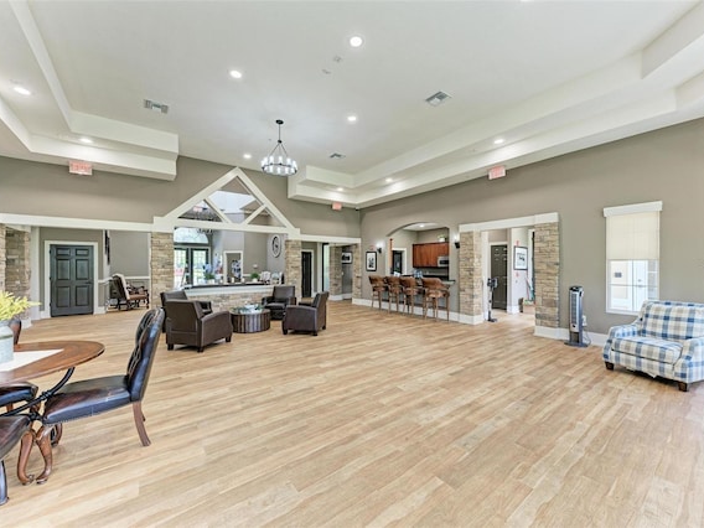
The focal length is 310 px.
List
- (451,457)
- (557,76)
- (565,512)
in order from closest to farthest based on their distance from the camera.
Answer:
(565,512), (451,457), (557,76)

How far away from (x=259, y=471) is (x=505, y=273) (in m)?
9.07

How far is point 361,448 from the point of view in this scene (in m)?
2.44

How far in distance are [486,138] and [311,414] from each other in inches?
211

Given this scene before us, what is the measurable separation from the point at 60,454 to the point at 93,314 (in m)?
8.31

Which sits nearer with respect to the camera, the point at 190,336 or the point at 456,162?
the point at 190,336

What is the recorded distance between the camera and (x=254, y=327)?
639cm

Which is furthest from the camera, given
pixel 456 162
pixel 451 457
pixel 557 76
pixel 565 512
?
pixel 456 162

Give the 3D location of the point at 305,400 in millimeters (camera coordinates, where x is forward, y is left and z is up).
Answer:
(3258, 489, -1435)

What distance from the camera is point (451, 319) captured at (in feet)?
26.4

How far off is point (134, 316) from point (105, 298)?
179cm

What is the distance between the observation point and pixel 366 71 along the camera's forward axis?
4268mm

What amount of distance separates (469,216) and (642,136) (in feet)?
10.8

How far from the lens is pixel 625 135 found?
5.11 m

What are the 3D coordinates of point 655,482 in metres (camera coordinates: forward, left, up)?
(2.11, -2.00, -1.45)

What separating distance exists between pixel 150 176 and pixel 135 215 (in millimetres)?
956

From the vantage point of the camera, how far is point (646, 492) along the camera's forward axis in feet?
6.62

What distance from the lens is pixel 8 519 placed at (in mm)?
1720

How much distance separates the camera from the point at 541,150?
5.68 m

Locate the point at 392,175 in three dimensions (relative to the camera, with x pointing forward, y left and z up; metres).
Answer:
(7.99, -1.02, 2.26)

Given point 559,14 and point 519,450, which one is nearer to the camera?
point 519,450

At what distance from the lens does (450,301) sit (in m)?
8.17
